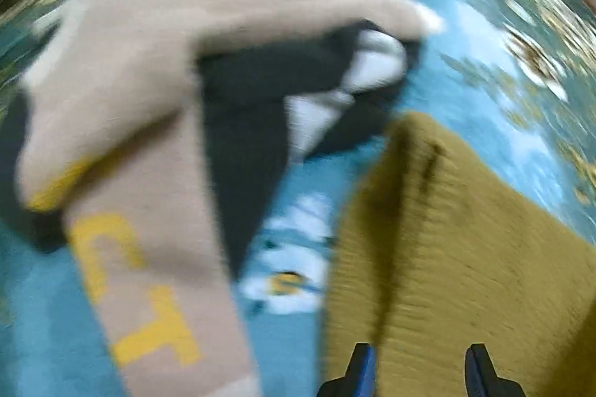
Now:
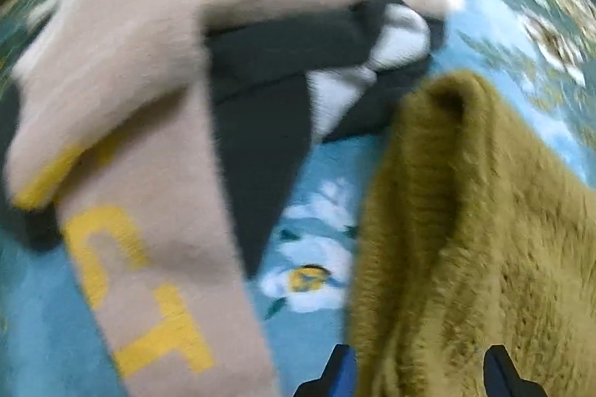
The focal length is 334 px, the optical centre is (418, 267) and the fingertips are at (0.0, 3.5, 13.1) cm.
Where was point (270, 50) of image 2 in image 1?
[253, 77]
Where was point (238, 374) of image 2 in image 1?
[221, 367]
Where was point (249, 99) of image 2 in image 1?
[235, 121]
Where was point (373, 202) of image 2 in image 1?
[350, 215]
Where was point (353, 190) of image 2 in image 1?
[330, 203]
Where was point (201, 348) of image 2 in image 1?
[189, 343]
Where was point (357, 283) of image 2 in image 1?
[332, 289]
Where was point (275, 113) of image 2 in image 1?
[258, 134]
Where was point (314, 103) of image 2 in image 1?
[293, 125]
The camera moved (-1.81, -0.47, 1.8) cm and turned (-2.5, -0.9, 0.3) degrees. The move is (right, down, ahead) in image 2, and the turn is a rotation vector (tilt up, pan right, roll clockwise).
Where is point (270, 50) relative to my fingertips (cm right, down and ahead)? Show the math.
In image 1: (253, 77)
Lens distortion: too large to triangulate
Depth ≈ 14.2 cm
Right of the camera ≈ -8.2 cm
Down from the camera ≈ -12.0 cm
From the fingertips = (right, down, depth) - fingertips = (-8.2, -12.0, 14.2) - (0.0, 3.5, 13.1) = (-8.2, -15.5, 1.1) cm
Between the fingers? no
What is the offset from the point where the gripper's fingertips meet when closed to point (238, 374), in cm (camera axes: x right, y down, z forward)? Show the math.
In image 1: (221, 367)
Lens distortion: too large to triangulate
Depth ≈ 15.0 cm
Right of the camera ≈ -9.4 cm
Down from the camera ≈ 5.6 cm
From the fingertips = (right, down, depth) - fingertips = (-9.4, 5.6, 15.0) - (0.0, 3.5, 13.1) = (-9.4, 2.1, 1.9) cm
Between the fingers? no
